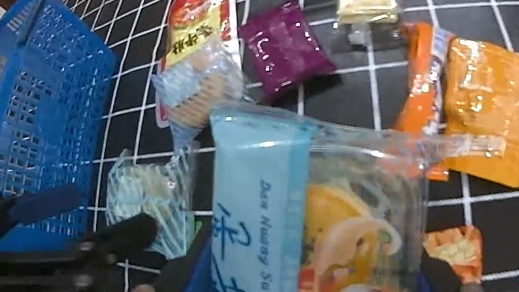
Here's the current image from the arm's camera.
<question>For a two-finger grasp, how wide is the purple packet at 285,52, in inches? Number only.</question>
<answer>1.9</answer>
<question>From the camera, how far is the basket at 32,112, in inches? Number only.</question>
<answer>7.6</answer>
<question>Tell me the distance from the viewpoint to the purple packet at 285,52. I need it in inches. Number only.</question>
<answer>9.1</answer>
